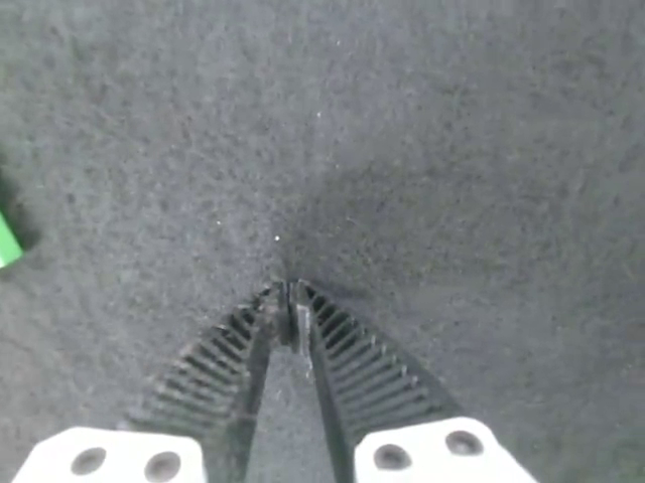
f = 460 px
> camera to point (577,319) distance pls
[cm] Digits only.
13.0
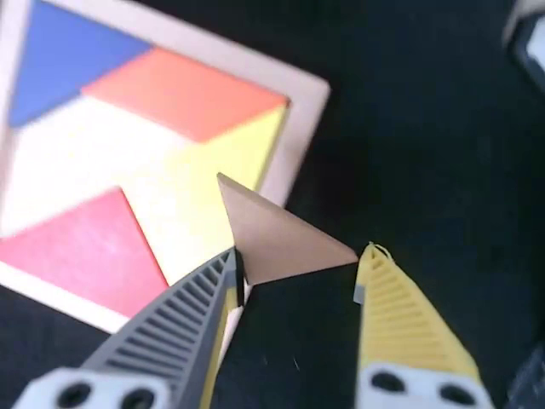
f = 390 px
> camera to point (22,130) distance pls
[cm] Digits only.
16.0
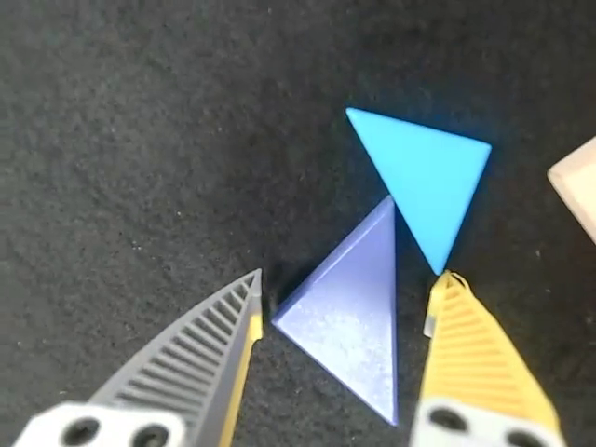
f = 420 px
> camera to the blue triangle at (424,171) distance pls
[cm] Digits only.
9.5
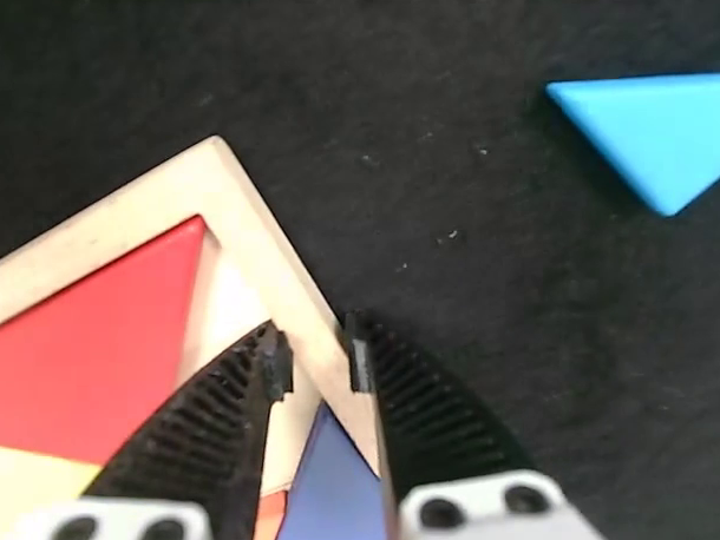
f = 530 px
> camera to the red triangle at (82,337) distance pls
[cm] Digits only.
12.2
